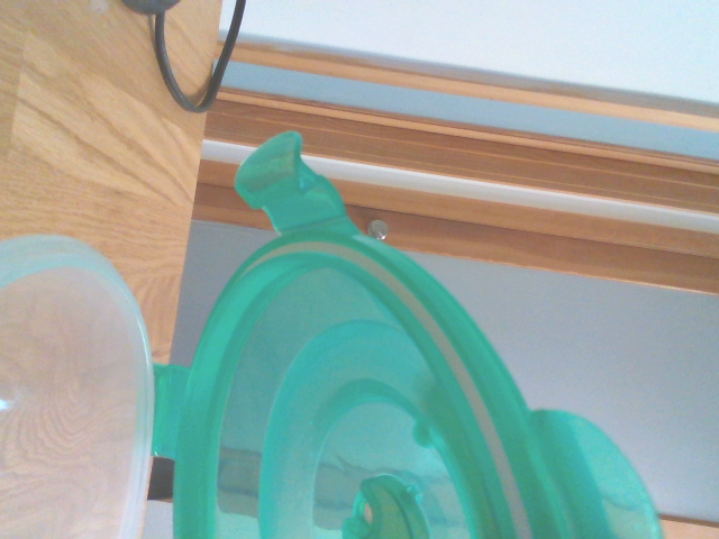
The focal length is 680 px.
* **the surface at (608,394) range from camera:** 204 cm
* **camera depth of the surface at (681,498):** 205 cm
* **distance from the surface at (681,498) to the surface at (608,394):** 38 cm
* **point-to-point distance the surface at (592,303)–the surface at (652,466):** 52 cm
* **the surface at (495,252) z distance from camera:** 202 cm
